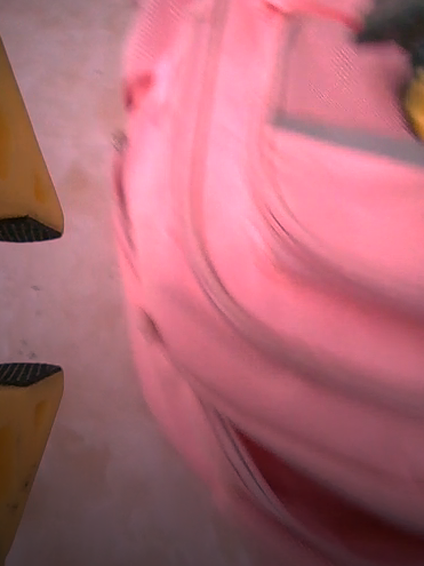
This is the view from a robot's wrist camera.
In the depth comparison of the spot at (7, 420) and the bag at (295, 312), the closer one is the spot at (7, 420).
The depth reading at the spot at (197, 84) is 21.2 cm.
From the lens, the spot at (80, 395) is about 28.2 cm away.
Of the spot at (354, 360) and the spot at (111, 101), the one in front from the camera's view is the spot at (354, 360).
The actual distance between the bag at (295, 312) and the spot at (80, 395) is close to 16.7 cm.
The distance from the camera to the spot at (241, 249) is 17.8 cm.
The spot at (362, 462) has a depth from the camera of 16.9 cm.
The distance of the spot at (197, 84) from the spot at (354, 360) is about 14.3 cm.
